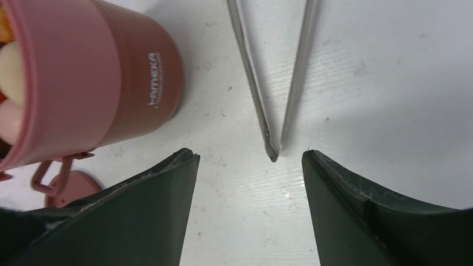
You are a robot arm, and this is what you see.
**Question:** Relative to where the hand is now, is the maroon lid near (x=82, y=186) left or right?
**Answer:** Left.

**Question:** Could you estimate how far the maroon lid near (x=82, y=186) is from the camera?
**Answer:** 38.7 centimeters.

